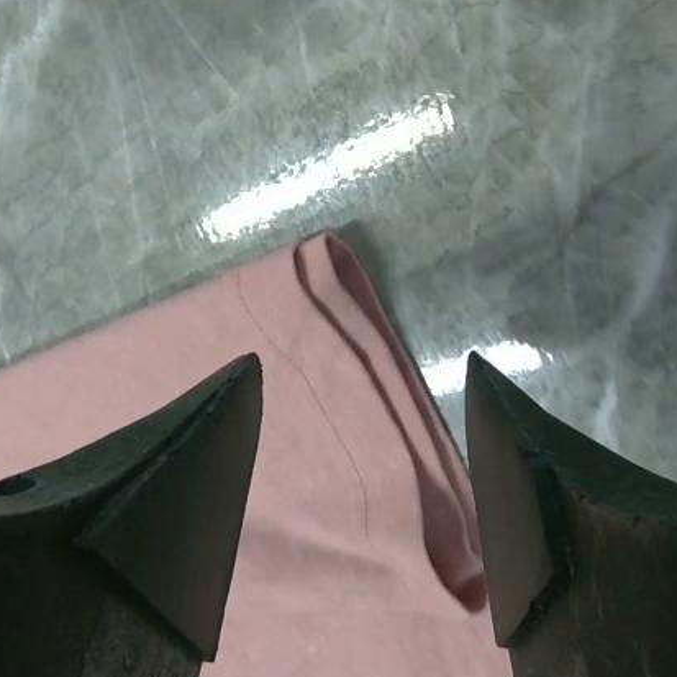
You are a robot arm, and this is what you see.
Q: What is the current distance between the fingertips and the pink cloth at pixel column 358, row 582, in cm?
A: 9.8 cm
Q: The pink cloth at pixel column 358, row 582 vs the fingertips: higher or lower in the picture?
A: lower
